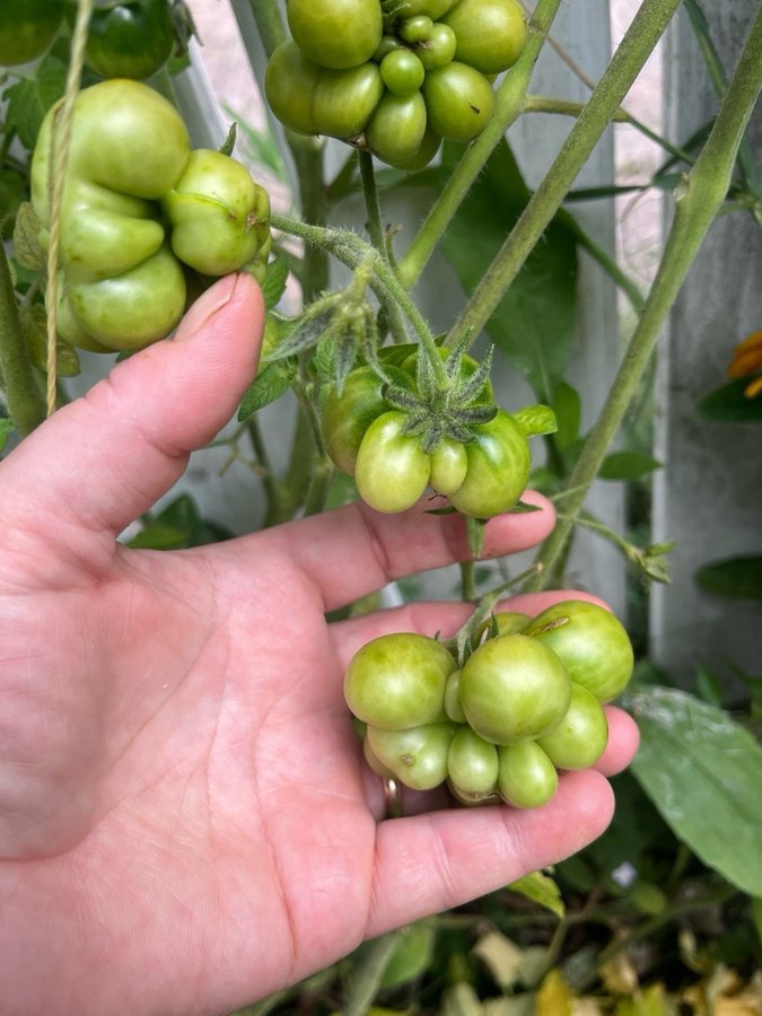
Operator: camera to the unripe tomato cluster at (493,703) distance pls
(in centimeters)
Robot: 22.5
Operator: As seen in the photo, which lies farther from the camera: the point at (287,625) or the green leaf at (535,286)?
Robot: green leaf at (535,286)
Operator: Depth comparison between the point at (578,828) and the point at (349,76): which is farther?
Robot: point at (578,828)
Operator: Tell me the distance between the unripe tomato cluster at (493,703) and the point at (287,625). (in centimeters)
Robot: 7.2
